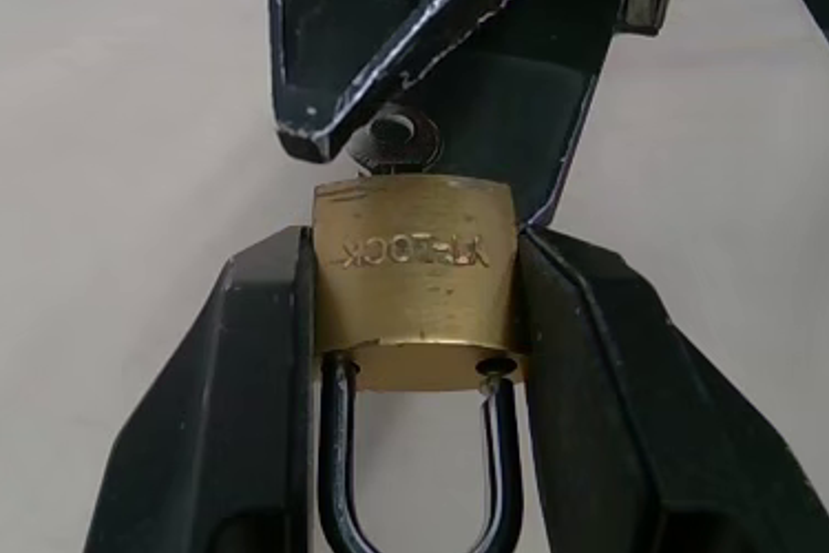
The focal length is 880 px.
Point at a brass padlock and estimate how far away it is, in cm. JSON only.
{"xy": [414, 248], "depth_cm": 8.7}
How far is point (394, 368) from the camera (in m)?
0.091
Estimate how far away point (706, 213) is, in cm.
24.4
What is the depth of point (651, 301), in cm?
7.7
